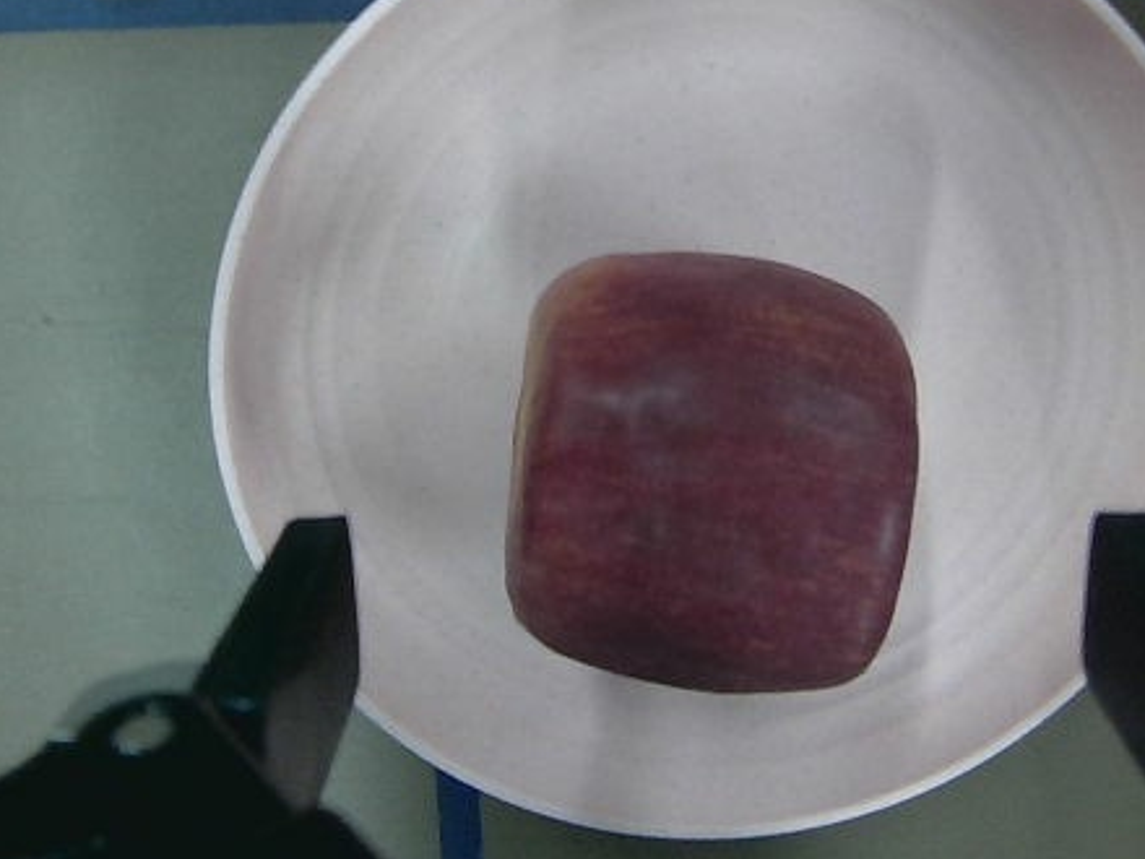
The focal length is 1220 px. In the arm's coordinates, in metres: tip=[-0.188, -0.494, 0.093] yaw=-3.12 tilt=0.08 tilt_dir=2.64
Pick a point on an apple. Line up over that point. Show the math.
Apple: pixel (716, 464)
Going straight down, the gripper lands at: (699, 477)
Gap right in the picture ~ 0.003 m
Gap up in the picture ~ 0.001 m
Picture right, in the arm's axes = (cos(yaw), sin(yaw)) = (cos(-3.12), sin(-3.12)) = (-1.000, -0.022)
Picture up, in the arm's axes = (-sin(yaw), cos(yaw)) = (0.022, -1.000)
Move = gap right * picture right + gap up * picture up = 0.003 * (-1.000, -0.022) + 0.001 * (0.022, -1.000) = (-0.003, -0.001) m
Goal = tip + move = (-0.188, -0.494) + (-0.003, -0.001) = (-0.191, -0.495) m
Length of the move = sqrt((-0.003)**2 + (-0.001)**2) = 0.003 m
Lined up to begin with (within 0.02 m)? 0.003 < 0.02, so yes
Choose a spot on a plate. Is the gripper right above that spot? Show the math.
Plate: pixel (808, 63)
Going straight down, the gripper lands at: (699, 477)
Gap right in the picture ~ 0.029 m
Gap up in the picture ~ 0.053 m
Picture right, in the arm's axes = (cos(yaw), sin(yaw)) = (cos(-3.12), sin(-3.12)) = (-1.000, -0.022)
Picture up, in the arm's axes = (-sin(yaw), cos(yaw)) = (0.022, -1.000)
Move = gap right * picture right + gap up * picture up = 0.029 * (-1.000, -0.022) + 0.053 * (0.022, -1.000) = (-0.028, -0.054) m
Goal = tip + move = (-0.188, -0.494) + (-0.028, -0.054) = (-0.216, -0.548) m
Length of the move = sqrt((-0.028)**2 + (-0.054)**2) = 0.061 m
Lined up (within 0.02 m)? 0.061 >= 0.02, so no
